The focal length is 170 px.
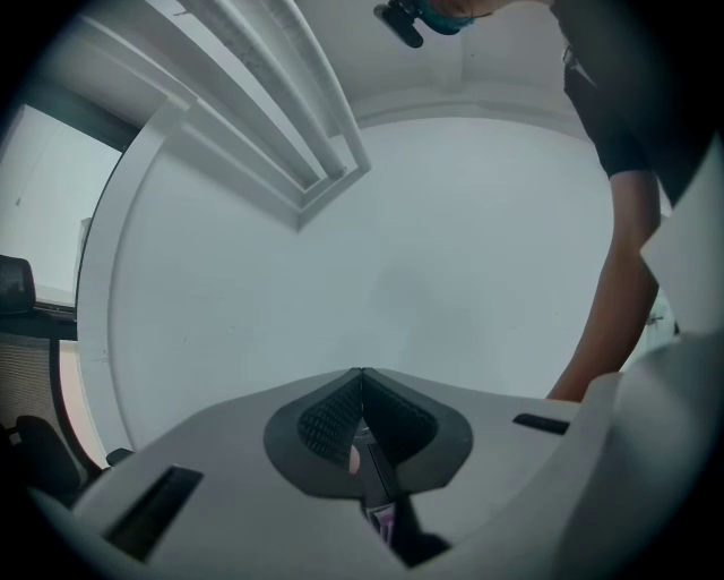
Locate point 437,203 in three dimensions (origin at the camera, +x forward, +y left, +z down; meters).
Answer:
(0.842, -0.403, -0.462)

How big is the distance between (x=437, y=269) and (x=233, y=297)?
1.014 meters

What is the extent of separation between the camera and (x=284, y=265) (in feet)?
3.468

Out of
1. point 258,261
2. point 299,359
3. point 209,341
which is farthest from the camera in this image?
point 299,359

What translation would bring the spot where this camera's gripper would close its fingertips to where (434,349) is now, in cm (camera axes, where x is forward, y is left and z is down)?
(65.7, -33.7, 24.9)

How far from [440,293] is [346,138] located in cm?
100.1

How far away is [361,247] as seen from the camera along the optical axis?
3.160 feet

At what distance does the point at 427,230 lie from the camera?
2.782 feet

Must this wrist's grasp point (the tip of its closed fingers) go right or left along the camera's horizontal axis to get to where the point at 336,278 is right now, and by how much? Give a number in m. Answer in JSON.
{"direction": "left", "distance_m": 0.168}

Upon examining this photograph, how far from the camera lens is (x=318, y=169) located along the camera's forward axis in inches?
42.82

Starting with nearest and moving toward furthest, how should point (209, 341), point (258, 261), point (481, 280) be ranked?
point (209, 341), point (481, 280), point (258, 261)

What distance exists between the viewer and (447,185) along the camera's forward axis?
0.830 meters

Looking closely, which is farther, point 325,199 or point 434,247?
point 325,199

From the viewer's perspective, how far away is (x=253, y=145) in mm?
712

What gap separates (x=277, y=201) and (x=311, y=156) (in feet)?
1.269

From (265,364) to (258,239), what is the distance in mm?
724

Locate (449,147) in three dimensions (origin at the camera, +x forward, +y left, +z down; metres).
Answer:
(0.843, -0.548, -0.892)

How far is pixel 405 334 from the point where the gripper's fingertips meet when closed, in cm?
76.7

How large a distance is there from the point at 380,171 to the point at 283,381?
1.484 m

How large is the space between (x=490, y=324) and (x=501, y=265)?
292 mm

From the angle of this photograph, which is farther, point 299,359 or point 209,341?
point 299,359

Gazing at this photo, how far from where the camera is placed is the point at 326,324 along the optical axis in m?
0.979

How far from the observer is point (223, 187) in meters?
0.608

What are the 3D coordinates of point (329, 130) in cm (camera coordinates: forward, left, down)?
(116.8, 29.7, -136.7)

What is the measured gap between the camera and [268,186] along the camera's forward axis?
0.879 meters

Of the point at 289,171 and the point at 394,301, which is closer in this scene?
the point at 394,301

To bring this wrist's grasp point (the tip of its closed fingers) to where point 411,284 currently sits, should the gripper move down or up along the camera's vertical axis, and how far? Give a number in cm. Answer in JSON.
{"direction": "up", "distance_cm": 6.6}
